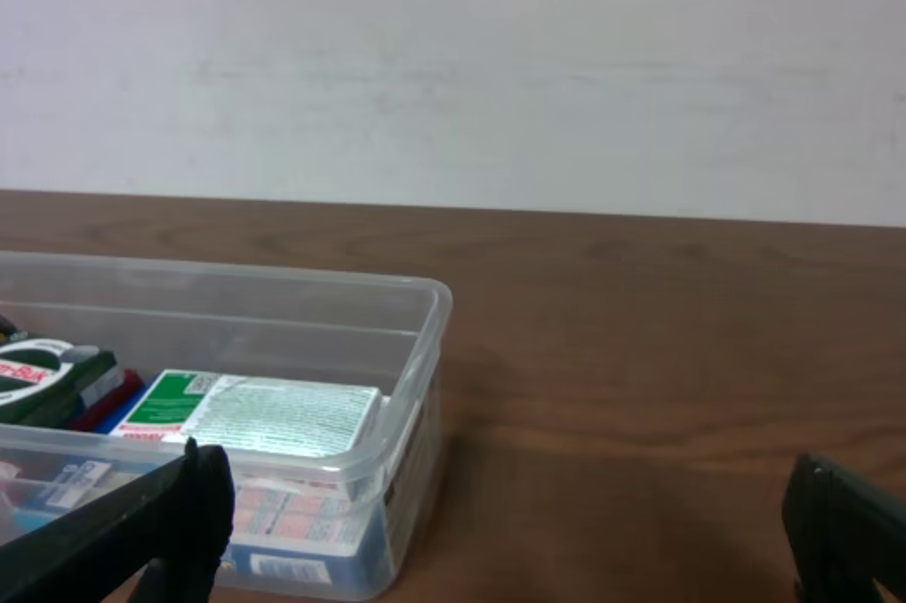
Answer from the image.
How big is the sideways gap from the hand to the container @ (310, 325), and which way? Use mm. No need to be exact. Use a full sentence. Measured left/right from the fingertips, the container @ (310, 325) sits 114 millimeters to the left.
Forward gap along the gripper's pointing direction between gripper tips and the container @ (310, 325)? Use mm. No need to be exact. Use a full sentence. The approach-axis offset between the TCP and the container @ (310, 325) is 210 millimeters.
